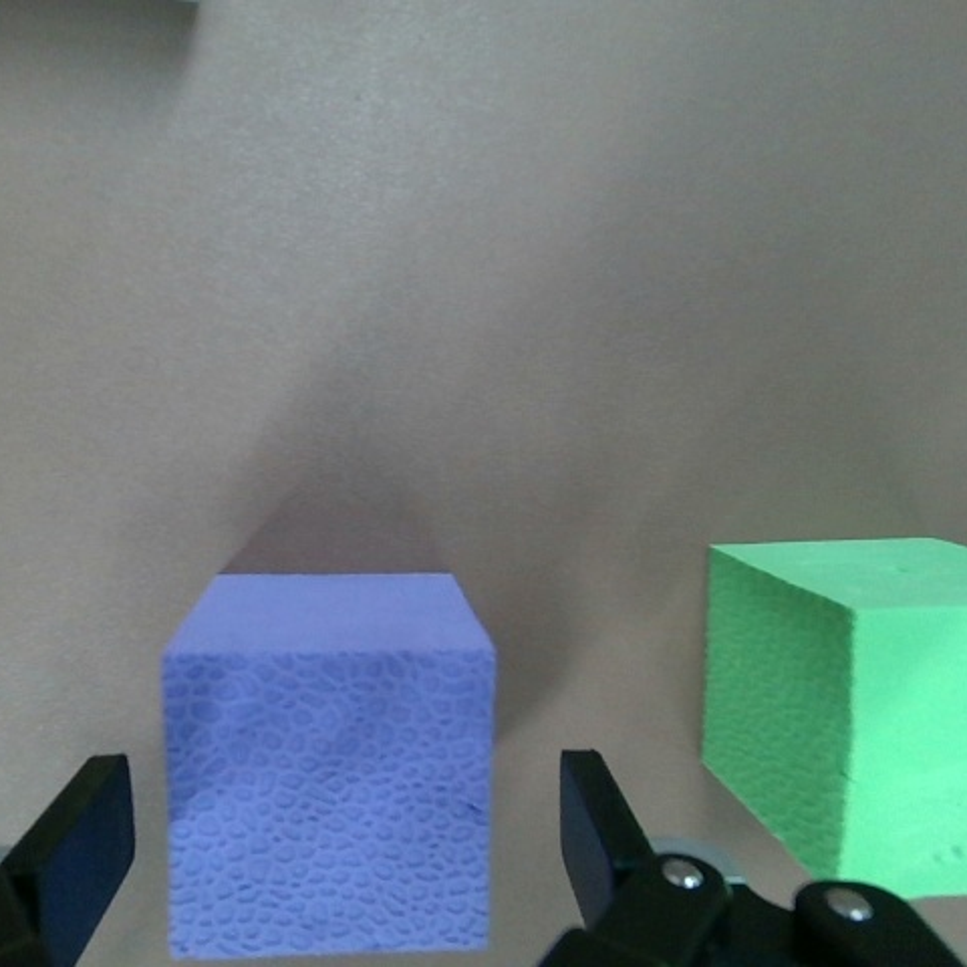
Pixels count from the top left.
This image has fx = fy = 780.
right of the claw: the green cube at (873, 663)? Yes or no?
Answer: yes
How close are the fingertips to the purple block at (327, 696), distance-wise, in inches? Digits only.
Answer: 1.3
